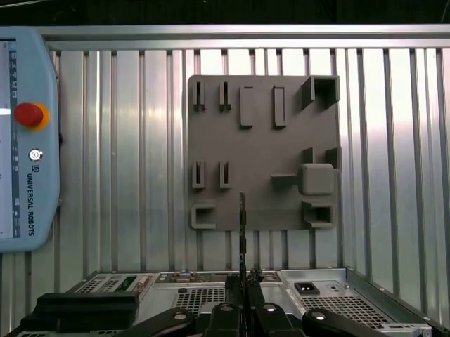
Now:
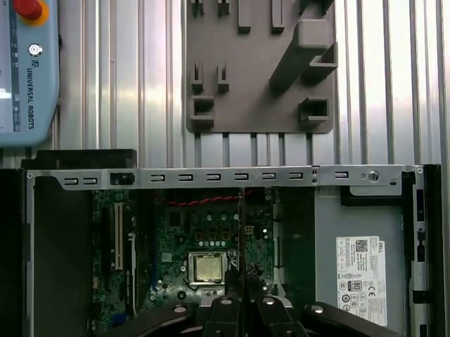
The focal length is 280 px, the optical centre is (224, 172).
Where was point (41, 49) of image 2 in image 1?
[41, 153]
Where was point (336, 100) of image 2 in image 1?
[339, 197]
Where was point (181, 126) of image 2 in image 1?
[182, 224]
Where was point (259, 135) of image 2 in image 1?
[261, 232]
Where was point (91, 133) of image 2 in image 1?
[91, 231]
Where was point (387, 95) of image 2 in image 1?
[390, 188]
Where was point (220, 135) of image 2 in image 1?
[222, 232]
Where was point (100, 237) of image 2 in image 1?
out of view
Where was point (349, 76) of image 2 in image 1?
[352, 170]
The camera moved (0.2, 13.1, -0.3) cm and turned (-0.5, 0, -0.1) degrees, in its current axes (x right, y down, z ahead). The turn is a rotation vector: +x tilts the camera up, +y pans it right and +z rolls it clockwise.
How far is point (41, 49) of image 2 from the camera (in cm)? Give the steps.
Same point in image 1: (41, 153)
Lens distortion: small
Corrected for the turn = (41, 153) rotated by (0.5, 0, 0.1) degrees = (41, 150)
Parallax in y = 150 - 49 = 101 px
Pixels from centre = 150 - 172 = -22 px
Depth = (focal length * move down - pixels from centre * move ahead) / parallax = (280 * 13.1 - (-22) * (-0.3)) / 101 = (3668 - 6.6) / 101 = 3661.4 / 101 = 36.3 cm
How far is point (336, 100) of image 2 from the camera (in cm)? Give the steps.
Same point in image 1: (339, 197)
Lens distortion: small
Corrected for the turn = (339, 197) rotated by (0.5, 0, 0.1) degrees = (339, 195)
Parallax in y = 195 - 100 = 95 px
Pixels from centre = 195 - 172 = 23 px
Depth = (focal length * move down - pixels from centre * move ahead) / parallax = (280 * 13.1 - 23 * (-0.3)) / 95 = (3668 - (-6.9)) / 95 = 3674.9 / 95 = 38.7 cm
